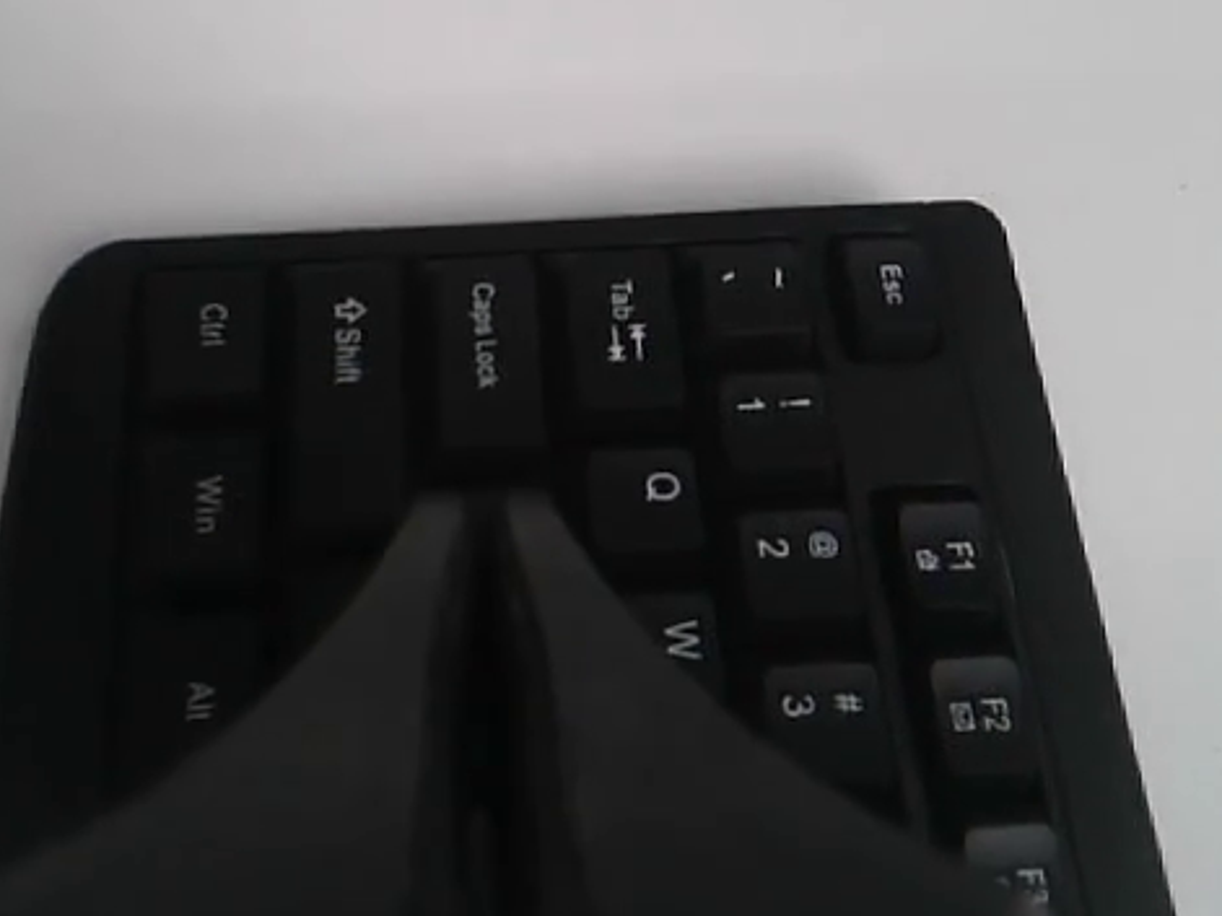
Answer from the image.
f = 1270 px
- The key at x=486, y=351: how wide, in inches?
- around 0.6 in
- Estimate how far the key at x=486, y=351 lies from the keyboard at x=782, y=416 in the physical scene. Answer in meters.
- around 0.040 m
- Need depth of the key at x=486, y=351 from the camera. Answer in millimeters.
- around 174 mm
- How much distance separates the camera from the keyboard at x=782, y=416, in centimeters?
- around 17.1 cm
